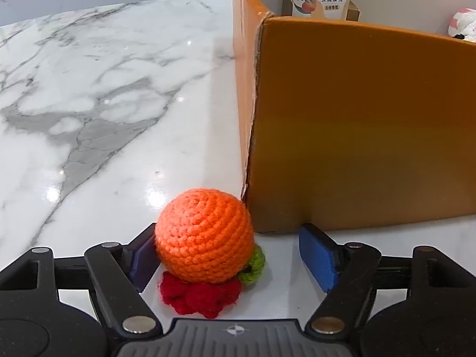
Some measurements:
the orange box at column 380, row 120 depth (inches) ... 4.2
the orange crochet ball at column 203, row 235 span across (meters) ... 0.038
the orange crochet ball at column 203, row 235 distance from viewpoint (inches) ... 4.6
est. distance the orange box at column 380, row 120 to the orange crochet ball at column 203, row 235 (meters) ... 0.077
